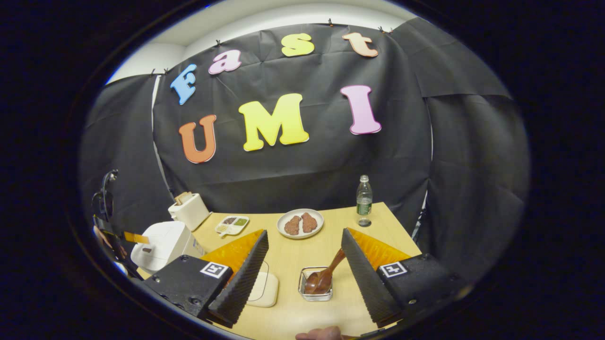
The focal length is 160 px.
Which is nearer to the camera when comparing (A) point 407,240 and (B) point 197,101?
(A) point 407,240

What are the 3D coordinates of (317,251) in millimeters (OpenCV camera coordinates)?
(47, 294, 433)

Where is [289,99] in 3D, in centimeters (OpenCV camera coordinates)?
(-7.1, -42.8, 70.5)

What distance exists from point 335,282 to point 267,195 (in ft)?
2.014

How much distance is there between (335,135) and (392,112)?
0.366m

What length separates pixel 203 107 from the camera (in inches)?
27.33

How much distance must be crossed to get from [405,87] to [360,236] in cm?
98.2

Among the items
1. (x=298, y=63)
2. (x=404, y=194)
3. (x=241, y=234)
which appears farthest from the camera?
(x=404, y=194)

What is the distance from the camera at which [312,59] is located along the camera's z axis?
635 millimetres

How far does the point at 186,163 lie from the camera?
0.751 meters

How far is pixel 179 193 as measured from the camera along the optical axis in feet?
2.470

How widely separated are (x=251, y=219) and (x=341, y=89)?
88.8 cm

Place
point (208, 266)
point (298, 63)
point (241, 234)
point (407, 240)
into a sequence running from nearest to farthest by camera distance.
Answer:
point (208, 266) < point (407, 240) < point (241, 234) < point (298, 63)

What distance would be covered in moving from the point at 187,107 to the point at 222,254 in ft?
3.472

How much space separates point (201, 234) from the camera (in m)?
0.556

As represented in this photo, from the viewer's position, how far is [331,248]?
440mm

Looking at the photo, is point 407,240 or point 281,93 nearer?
point 407,240

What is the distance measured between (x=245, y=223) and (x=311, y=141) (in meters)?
0.554

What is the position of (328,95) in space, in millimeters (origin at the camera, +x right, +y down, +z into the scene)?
(130, -454, 685)

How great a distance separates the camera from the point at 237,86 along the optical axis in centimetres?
67.7

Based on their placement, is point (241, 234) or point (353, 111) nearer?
point (241, 234)

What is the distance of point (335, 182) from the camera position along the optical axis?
77.2 cm

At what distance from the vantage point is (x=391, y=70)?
1.939ft
